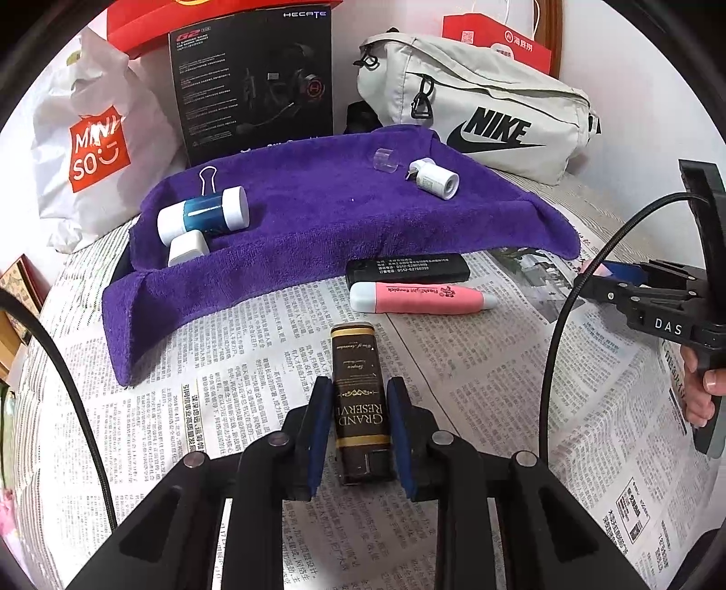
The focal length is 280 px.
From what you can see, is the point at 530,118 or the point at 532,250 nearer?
the point at 532,250

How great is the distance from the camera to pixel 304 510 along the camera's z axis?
9.1 cm

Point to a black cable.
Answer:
[561, 319]

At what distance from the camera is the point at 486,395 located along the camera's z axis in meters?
0.124

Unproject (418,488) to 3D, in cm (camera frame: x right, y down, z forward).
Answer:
(1.6, 4.7, 6.4)

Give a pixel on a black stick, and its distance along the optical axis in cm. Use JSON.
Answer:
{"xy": [409, 270], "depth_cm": 16.5}

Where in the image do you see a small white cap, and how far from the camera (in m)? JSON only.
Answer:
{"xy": [188, 248], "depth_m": 0.153}

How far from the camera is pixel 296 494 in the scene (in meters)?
0.065

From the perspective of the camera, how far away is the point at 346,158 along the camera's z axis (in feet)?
0.962

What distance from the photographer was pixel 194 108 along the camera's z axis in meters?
0.234

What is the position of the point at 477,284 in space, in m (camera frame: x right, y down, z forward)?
(0.080, -0.021, 0.175)

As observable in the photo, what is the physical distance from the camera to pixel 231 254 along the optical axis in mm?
138

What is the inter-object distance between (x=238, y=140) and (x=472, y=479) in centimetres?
41.3

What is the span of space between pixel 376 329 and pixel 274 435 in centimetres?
8.7

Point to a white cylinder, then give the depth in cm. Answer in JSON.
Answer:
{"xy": [434, 179], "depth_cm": 22.8}

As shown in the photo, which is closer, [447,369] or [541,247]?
[447,369]

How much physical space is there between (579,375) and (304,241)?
0.593ft

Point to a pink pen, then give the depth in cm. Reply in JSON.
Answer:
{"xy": [418, 297], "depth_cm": 15.1}

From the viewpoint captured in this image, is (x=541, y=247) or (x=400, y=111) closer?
(x=541, y=247)

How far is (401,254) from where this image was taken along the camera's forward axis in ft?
0.581

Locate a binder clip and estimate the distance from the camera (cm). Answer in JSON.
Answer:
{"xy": [207, 175], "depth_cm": 24.3}

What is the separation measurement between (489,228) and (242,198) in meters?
0.193

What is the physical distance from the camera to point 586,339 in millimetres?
143
